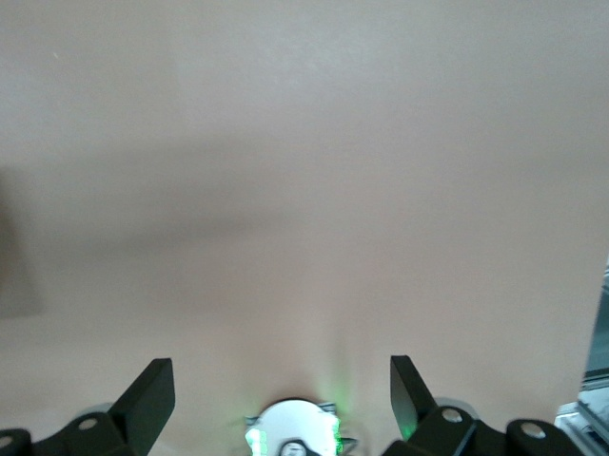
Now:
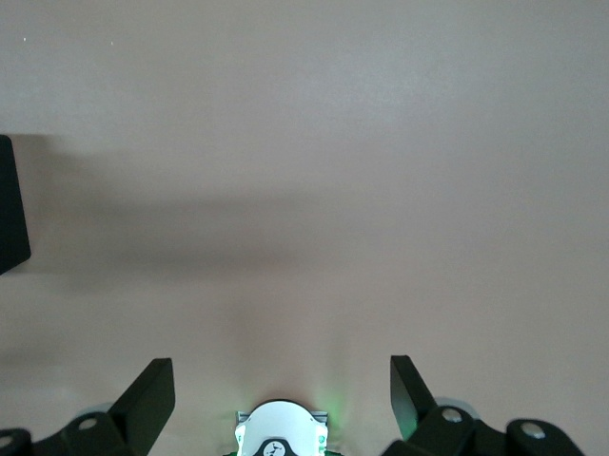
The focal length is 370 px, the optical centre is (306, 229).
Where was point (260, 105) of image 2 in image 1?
[237, 112]
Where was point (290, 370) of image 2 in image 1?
[294, 370]
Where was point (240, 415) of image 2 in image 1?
[248, 419]
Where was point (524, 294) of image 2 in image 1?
[508, 268]
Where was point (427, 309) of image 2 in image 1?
[421, 294]
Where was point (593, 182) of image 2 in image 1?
[566, 159]
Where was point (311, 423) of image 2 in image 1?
[320, 415]
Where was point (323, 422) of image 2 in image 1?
[330, 411]
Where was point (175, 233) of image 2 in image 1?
[160, 254]
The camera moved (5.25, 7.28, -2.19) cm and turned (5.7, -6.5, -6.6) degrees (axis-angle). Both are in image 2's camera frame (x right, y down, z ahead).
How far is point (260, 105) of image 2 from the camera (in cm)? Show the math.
Match in image 1: (237, 112)
Lens distortion: small
Without the rotation = (237, 112) rotated by (-5.7, 6.5, 6.6) degrees = (292, 148)
Parallax in y = 148 - 105 = 43 px
Pixels from centre = 148 - 229 = -81 px
Depth = (focal length * move down - pixels from centre * move ahead) / parallax = (370 * 7.28 - (-81) * (-2.19)) / 43 = (2693.6 - 177.39) / 43 = 2516.21 / 43 = 58.5 cm
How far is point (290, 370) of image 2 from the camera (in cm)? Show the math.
Match in image 1: (294, 370)
Lens distortion: small
Without the rotation = (294, 370) rotated by (-5.7, 6.5, 6.6) degrees = (317, 414)
Parallax in y = 414 - 370 = 44 px
Pixels from centre = 414 - 229 = 185 px
Depth = (focal length * move down - pixels from centre * move ahead) / parallax = (370 * 7.28 - 185 * (-2.19)) / 44 = (2693.6 - (-405.15)) / 44 = 3098.75 / 44 = 70.4 cm
